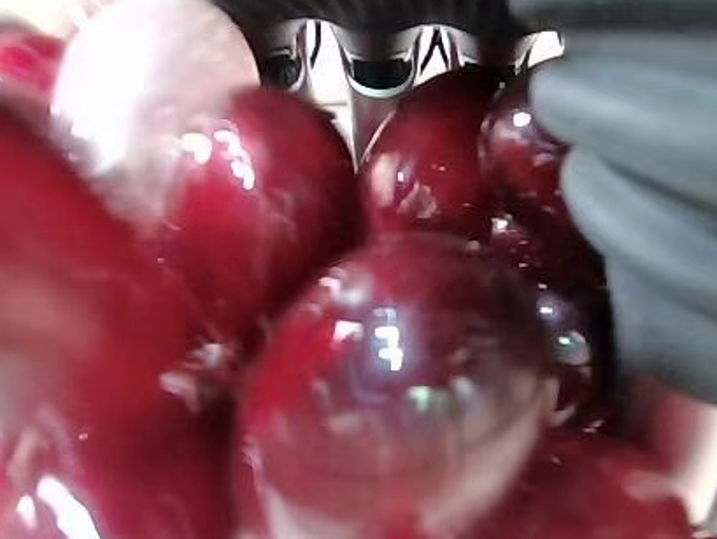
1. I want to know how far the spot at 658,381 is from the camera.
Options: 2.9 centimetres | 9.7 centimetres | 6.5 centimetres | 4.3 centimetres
6.5 centimetres
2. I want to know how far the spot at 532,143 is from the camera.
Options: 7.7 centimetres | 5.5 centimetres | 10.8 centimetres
7.7 centimetres
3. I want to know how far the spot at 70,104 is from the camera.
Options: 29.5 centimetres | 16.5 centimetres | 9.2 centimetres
9.2 centimetres
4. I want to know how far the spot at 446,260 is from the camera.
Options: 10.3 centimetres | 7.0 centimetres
7.0 centimetres
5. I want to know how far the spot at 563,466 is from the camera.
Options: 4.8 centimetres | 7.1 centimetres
7.1 centimetres
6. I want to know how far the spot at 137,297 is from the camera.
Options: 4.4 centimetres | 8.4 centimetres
8.4 centimetres
